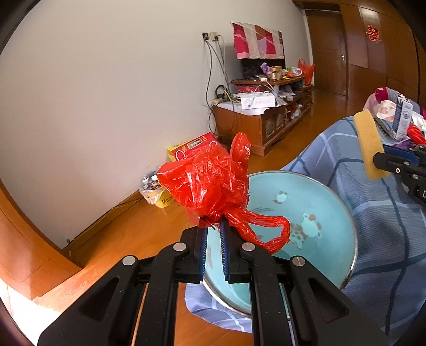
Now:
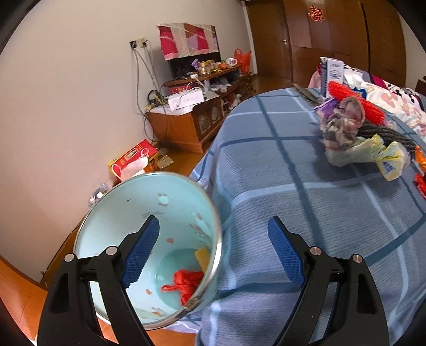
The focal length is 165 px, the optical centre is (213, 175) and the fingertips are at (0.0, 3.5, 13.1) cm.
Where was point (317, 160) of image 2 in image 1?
[397, 186]
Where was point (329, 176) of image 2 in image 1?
[405, 200]
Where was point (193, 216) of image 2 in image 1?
[303, 216]
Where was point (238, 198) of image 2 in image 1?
[362, 205]
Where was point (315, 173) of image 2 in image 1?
[398, 196]
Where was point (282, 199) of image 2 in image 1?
[387, 210]
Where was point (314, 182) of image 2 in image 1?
[399, 202]
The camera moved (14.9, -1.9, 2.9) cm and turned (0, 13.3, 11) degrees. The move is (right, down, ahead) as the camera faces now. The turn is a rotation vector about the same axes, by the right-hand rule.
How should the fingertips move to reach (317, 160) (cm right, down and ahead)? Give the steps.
In image 1: (397, 186)
Lens distortion: too large to triangulate
Estimated depth ≈ 19.3 cm
Right of the camera ≈ 14.3 cm
Down from the camera ≈ -2.1 cm
From the fingertips = (right, down, depth) - fingertips = (14.3, -2.1, 19.3) - (0.0, 3.5, 13.1) = (14.3, -5.6, 6.2) cm
Between the fingers? no
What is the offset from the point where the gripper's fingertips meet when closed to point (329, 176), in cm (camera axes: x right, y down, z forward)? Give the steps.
In image 1: (405, 200)
Lens distortion: too large to triangulate
Estimated depth ≈ 16.6 cm
Right of the camera ≈ 14.3 cm
Down from the camera ≈ 0.2 cm
From the fingertips = (right, down, depth) - fingertips = (14.3, 0.2, 16.6) - (0.0, 3.5, 13.1) = (14.3, -3.3, 3.5) cm
Between the fingers? no
